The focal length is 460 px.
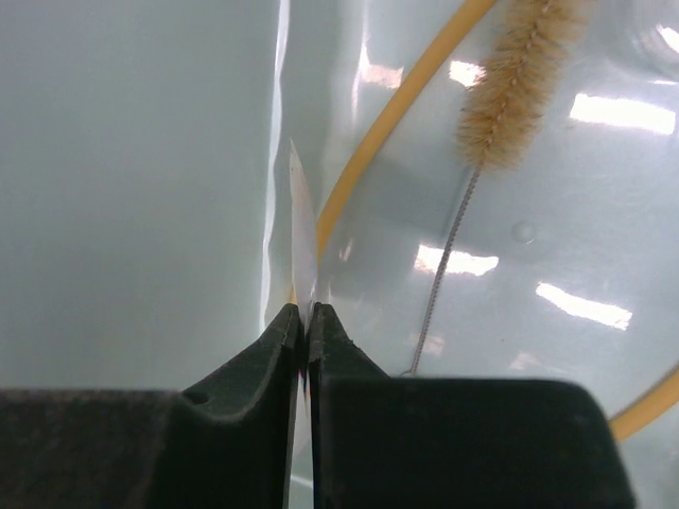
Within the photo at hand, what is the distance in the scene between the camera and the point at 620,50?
149mm

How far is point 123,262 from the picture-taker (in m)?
0.11

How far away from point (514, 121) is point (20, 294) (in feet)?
0.50

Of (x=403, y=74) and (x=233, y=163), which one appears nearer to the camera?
(x=233, y=163)

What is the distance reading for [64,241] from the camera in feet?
0.31

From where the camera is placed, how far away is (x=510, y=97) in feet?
0.52

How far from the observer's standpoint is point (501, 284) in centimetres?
18.8

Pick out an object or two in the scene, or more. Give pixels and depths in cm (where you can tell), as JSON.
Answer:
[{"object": "tan bristle brush", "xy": [521, 80], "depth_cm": 15.4}, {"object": "thin white bag", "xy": [303, 212]}, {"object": "tan rubber tube", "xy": [399, 106], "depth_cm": 17.7}]

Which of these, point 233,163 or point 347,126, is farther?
point 347,126

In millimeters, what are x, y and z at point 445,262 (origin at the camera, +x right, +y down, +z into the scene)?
(44, 3, 192)

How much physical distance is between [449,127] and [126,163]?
0.383 ft

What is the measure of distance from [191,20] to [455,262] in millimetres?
131

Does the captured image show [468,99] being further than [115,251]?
Yes

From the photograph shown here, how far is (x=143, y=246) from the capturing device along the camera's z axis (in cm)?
11.6

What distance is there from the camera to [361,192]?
0.639 feet

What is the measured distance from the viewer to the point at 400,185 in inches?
7.39

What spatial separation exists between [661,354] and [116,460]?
20.2 cm

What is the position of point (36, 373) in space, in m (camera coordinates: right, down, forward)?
(-0.064, 0.025, 0.095)
